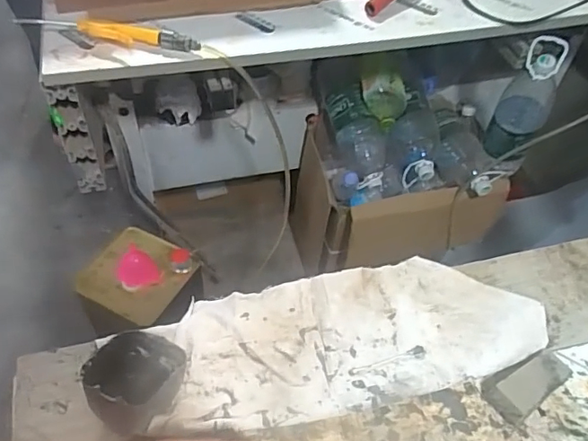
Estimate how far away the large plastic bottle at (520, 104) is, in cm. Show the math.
Endpoints: (557, 36), (500, 158)
Real size ~ 27.5 cm
Apparent size = sqrt((557 - 500)**2 + (158 - 36)**2) = 135 px
Focal length ~ 500 px
Distance = focal length * real size / apparent size = 500 * 27.5 / 135 = 101.9 cm
